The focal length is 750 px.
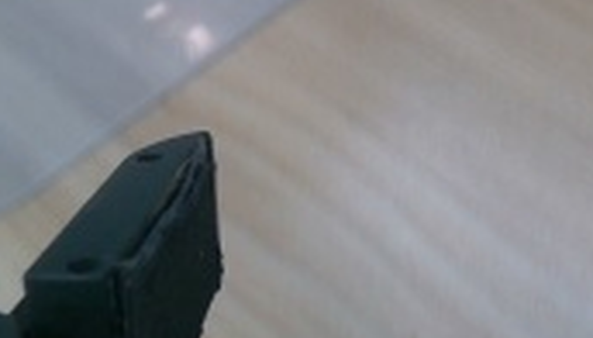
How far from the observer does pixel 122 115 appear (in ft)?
0.69

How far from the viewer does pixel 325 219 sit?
187 millimetres

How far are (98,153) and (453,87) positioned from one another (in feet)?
0.32

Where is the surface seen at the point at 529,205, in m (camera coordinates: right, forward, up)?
(0.059, 0.184, -0.009)

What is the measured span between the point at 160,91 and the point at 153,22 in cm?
2.7

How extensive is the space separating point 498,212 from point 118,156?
99 mm

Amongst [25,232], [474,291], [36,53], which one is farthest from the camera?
[36,53]

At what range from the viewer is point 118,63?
0.726 ft

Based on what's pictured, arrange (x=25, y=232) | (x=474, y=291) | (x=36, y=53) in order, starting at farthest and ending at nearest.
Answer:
(x=36, y=53) > (x=25, y=232) > (x=474, y=291)

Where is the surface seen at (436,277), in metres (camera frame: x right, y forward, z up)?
(0.033, 0.176, -0.026)

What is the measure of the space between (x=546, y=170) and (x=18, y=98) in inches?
5.73

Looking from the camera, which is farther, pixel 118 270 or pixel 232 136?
pixel 232 136

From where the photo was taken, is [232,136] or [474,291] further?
[232,136]

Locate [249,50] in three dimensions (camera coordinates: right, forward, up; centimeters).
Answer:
(-1.3, 21.9, 3.5)

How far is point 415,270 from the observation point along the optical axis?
0.18m

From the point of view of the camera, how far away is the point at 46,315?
0.230 ft

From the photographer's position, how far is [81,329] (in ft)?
0.23

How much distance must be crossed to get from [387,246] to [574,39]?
0.283ft

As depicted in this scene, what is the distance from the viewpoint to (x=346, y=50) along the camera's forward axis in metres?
0.22

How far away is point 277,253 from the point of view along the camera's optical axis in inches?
7.24

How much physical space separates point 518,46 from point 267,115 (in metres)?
0.07

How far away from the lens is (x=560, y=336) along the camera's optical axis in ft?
0.54
